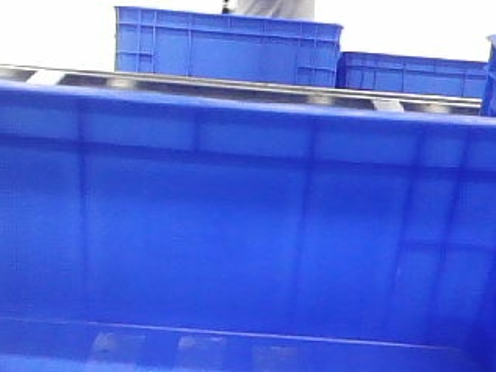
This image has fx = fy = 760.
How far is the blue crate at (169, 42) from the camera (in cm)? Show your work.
Physical size ≈ 33.1 cm
Edge pixels: (115, 38), (338, 55)
Apparent size = sqrt((338 - 115)^2 + (55 - 38)^2) = 224 px
Distance = focal length * physical size / apparent size = 760 * 33.1 / 224 = 112.3 cm
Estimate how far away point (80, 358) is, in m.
0.460
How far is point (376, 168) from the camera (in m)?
0.442
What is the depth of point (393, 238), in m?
0.461
